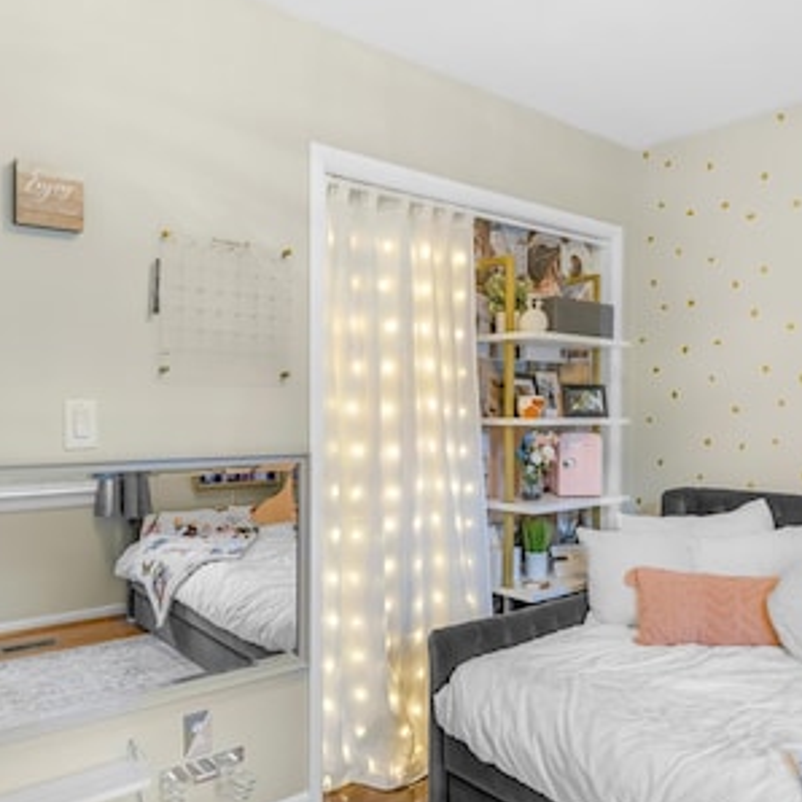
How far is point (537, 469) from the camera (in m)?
3.46
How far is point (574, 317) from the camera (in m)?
3.46
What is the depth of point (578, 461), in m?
3.52
